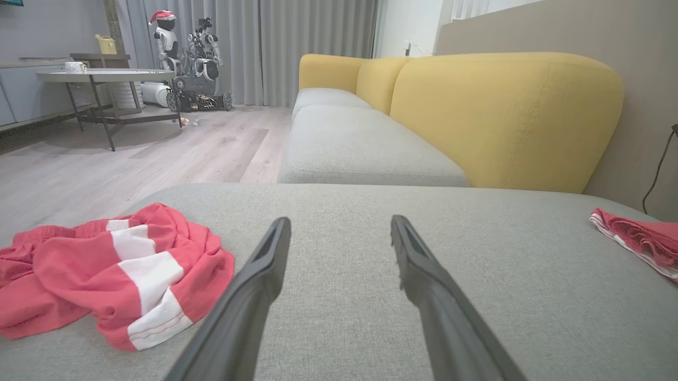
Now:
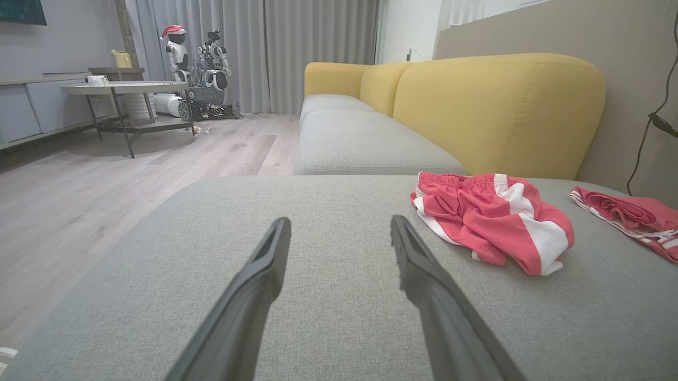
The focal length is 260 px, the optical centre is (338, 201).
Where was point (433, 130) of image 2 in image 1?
[432, 131]
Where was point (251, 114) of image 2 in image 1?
[243, 106]
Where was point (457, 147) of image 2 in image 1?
[459, 152]
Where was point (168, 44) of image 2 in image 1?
[157, 30]
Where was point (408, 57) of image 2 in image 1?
[407, 52]
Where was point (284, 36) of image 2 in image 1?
[279, 25]
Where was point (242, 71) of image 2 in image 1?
[234, 61]
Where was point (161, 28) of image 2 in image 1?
[149, 14]
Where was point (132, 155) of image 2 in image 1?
[113, 148]
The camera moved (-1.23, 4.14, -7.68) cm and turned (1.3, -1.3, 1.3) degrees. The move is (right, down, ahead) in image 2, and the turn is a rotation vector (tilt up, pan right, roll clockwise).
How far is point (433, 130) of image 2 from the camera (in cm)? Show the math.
Same point in image 1: (432, 131)
Lens distortion: small
Corrected for the turn = (432, 131) rotated by (-1.3, 1.3, -1.3) degrees = (437, 135)
Shift in y = 135 - 130 = 5 px, too small to triangulate
Estimated depth ~ 115.8 cm
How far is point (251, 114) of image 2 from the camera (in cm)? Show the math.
Same point in image 1: (243, 106)
Lens distortion: small
Corrected for the turn = (243, 106) rotated by (-1.3, 1.3, -1.3) degrees = (248, 115)
Shift in x = 248 - 251 = -3 px, too small to triangulate
Estimated depth ~ 350.7 cm
